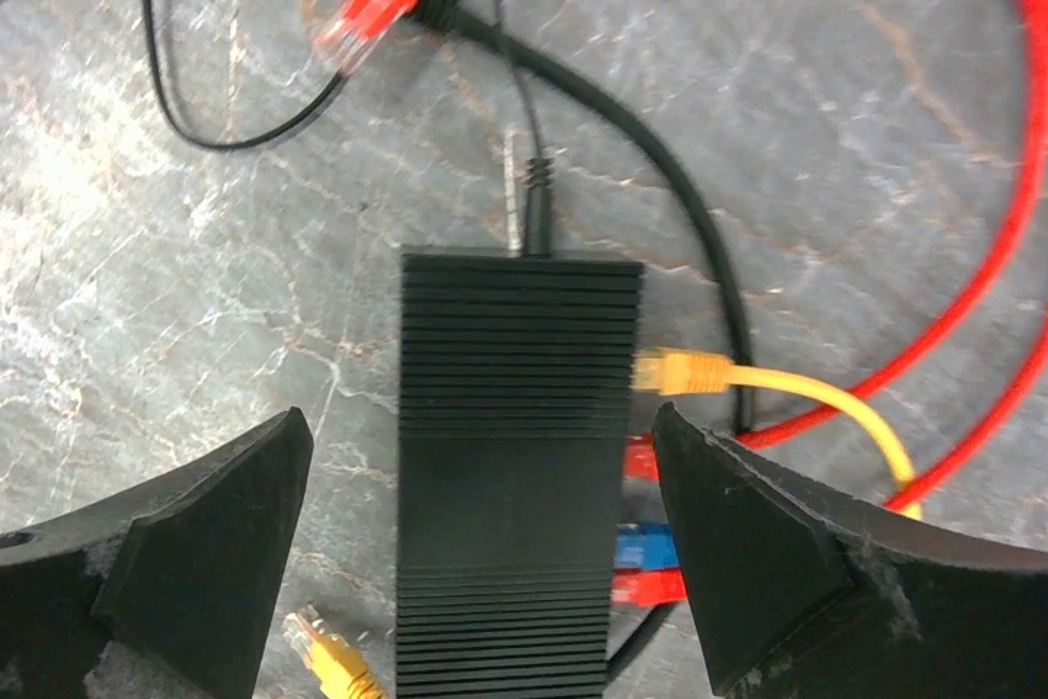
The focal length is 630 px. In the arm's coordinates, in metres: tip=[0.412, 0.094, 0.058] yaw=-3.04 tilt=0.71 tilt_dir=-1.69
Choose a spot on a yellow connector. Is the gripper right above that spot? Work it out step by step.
Yellow connector: pixel (334, 661)
Going straight down, the gripper lands at: (466, 397)
Offset right in the picture ≈ -0.040 m
Offset up in the picture ≈ -0.083 m
Picture right, in the arm's axes = (cos(yaw), sin(yaw)) = (cos(-3.04), sin(-3.04)) = (-0.995, -0.101)
Picture up, in the arm's axes = (-sin(yaw), cos(yaw)) = (0.101, -0.995)
Move = offset right × picture right + offset up × picture up = -0.040 × (-0.995, -0.101) + (-0.083) × (0.101, -0.995) = (0.031, 0.087) m
Target = tip + move = (0.412, 0.094) + (0.031, 0.087) = (0.443, 0.181) m
Distance to move = √(0.031² + 0.087²) = 0.092 m
Lined up (within 0.02 m)? 0.092 ≥ 0.02, so no
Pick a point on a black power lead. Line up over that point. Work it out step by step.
Black power lead: pixel (312, 109)
Going straight down, the gripper lands at: (466, 397)
Offset right in the picture ≈ -0.038 m
Offset up in the picture ≈ 0.076 m
Picture right, in the arm's axes = (cos(yaw), sin(yaw)) = (cos(-3.04), sin(-3.04)) = (-0.995, -0.101)
Picture up, in the arm's axes = (-sin(yaw), cos(yaw)) = (0.101, -0.995)
Move = offset right × picture right + offset up × picture up = -0.038 × (-0.995, -0.101) + 0.076 × (0.101, -0.995) = (0.045, -0.072) m
Target = tip + move = (0.412, 0.094) + (0.045, -0.072) = (0.457, 0.022) m
Distance to move = √(0.045² + (-0.072)²) = 0.085 m
Lined up before moving (within 0.02 m)? 0.085 ≥ 0.02, so no
